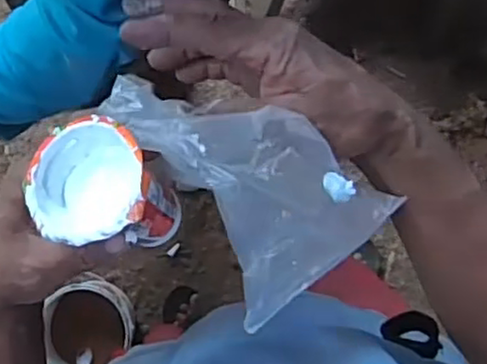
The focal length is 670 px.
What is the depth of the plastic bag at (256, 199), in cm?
37.4
